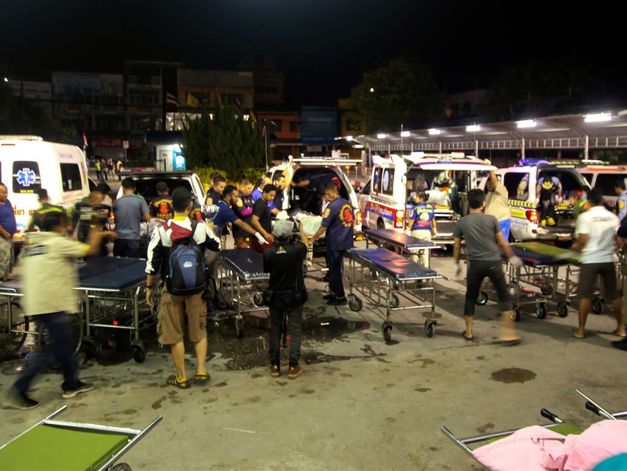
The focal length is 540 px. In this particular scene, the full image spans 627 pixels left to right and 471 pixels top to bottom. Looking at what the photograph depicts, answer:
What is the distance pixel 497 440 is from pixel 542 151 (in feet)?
109

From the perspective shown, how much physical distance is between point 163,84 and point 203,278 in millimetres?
77847

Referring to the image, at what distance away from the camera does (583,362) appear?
20.1 feet

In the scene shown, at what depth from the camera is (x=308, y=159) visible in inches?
430

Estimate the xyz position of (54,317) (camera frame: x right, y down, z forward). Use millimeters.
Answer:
(-2343, 740, 4850)

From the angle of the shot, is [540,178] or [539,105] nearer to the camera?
[540,178]

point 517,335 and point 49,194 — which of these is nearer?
point 517,335

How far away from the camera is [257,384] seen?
18.0 feet

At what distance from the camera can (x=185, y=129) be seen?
20098 mm

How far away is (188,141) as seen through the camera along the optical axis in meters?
19.8

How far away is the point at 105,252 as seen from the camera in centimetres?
868

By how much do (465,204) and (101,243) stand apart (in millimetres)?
8415

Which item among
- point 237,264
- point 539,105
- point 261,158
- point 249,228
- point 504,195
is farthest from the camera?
point 539,105

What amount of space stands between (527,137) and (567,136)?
197cm

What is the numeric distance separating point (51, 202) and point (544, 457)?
390 inches

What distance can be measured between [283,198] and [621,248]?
5945 mm

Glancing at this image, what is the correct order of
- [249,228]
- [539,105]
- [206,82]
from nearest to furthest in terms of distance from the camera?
[249,228] < [539,105] < [206,82]

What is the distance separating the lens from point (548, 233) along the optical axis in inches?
479

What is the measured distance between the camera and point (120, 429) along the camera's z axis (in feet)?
9.80

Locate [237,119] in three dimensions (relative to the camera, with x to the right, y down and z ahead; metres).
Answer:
(-2.70, -4.12, 19.26)

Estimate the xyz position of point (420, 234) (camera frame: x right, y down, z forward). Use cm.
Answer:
(185, -2, 936)

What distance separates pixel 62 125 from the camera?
222ft

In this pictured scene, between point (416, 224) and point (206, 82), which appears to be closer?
point (416, 224)
